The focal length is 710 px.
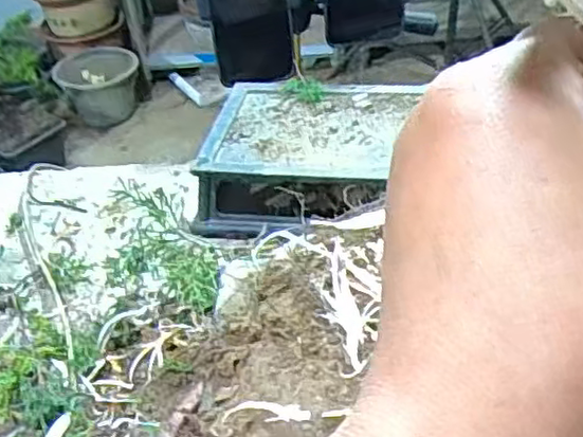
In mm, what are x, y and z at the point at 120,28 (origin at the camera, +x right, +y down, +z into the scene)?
(-439, -487, 1818)

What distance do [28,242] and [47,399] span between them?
0.541ft

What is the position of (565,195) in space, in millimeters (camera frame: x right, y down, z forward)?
(52, -4, 136)

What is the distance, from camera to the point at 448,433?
5.17 inches

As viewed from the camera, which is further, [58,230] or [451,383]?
[58,230]

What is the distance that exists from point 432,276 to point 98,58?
178.8cm

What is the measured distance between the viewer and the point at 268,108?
57.6 centimetres

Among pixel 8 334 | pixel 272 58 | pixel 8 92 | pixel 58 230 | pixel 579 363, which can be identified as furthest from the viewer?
pixel 8 92

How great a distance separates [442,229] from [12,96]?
1.603 meters

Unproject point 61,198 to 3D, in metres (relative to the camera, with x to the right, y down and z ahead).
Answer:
(-0.187, -0.016, 0.575)

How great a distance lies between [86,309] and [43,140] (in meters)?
1.170

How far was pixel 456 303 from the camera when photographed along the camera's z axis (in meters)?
0.138

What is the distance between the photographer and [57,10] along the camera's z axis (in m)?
1.744

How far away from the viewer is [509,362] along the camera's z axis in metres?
0.130

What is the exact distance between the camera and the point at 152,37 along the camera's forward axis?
1861 mm

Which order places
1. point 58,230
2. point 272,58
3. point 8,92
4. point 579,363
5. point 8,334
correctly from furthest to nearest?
point 8,92 → point 272,58 → point 58,230 → point 8,334 → point 579,363

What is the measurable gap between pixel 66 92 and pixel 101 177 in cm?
120.0

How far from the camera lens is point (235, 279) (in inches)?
10.05

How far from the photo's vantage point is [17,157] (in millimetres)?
1471

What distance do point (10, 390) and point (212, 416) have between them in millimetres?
252

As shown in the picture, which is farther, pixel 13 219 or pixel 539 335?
pixel 13 219

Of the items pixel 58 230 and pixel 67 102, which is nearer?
pixel 58 230

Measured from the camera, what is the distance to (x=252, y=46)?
0.782m
